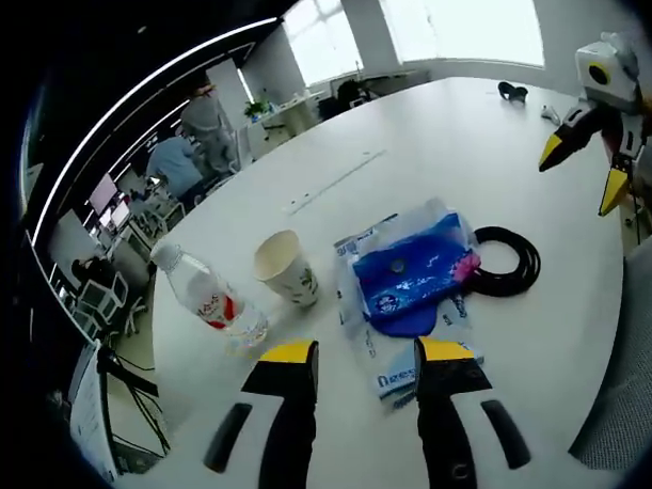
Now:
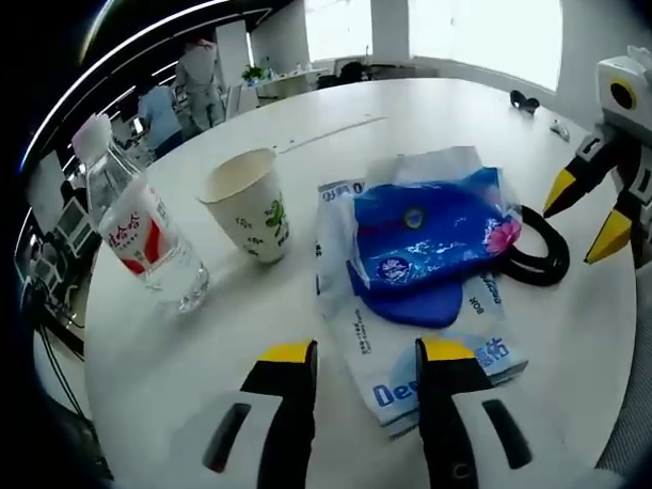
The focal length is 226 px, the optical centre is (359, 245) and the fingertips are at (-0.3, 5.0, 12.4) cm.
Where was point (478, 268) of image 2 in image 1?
[448, 293]
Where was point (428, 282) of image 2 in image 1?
[410, 308]
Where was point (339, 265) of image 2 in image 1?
[353, 303]
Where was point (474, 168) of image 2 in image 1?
[440, 216]
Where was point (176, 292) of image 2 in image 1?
[244, 333]
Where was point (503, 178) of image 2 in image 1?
[464, 219]
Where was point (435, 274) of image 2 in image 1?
[414, 303]
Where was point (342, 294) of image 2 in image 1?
[357, 321]
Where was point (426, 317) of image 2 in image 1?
[411, 331]
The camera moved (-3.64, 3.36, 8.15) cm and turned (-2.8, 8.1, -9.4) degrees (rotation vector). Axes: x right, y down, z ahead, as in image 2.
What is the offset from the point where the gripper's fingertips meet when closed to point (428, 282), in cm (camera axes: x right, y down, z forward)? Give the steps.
In image 1: (410, 308)
Lens distortion: small
Corrected for the turn = (410, 308) rotated by (2.8, -8.1, 9.4) degrees = (367, 300)
Disparity in x = 367 − 428 = -61 px
Pixels from centre = 367 − 359 = 8 px
Depth = (focal length × move right − pixels from centre × move ahead) / disparity = (226 × (-3.64) − 8 × 8.15) / (-61) = (-822.64 − 65.2) / (-61) = -887.84 / (-61) = 14.6 cm
Right of the camera ≈ 4.6 cm
Down from the camera ≈ 2.5 cm
Offset = (right, down, depth) − fingertips = (4.6, 2.5, 14.6) − (-0.3, 5.0, 12.4) = (4.9, -2.5, 2.2) cm
Between the fingers? no
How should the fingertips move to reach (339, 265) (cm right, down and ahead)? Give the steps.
In image 1: (353, 303)
Lens distortion: small
Corrected for the turn = (353, 303) rotated by (2.8, -8.1, 9.4) degrees = (312, 288)
Disparity in x = 312 − 339 = -27 px
Pixels from centre = 312 − 359 = -47 px
Depth = (focal length × move right − pixels from centre × move ahead) / disparity = (226 × (-3.64) − (-47) × 8.15) / (-27) = (-822.64 − (-383.05)) / (-27) = -439.59 / (-27) = 16.3 cm
Right of the camera = (x − centre x) × depth / focal length = (339 − 359) × 16.3 / 226 = -1.4 cm
Down from the camera = (y − centre y) × depth / focal length = (265 − 245) × 16.3 / 226 = 1.4 cm
Offset = (right, down, depth) − fingertips = (-1.4, 1.4, 16.3) − (-0.3, 5.0, 12.4) = (-1.1, -3.6, 3.9) cm
Between the fingers? no
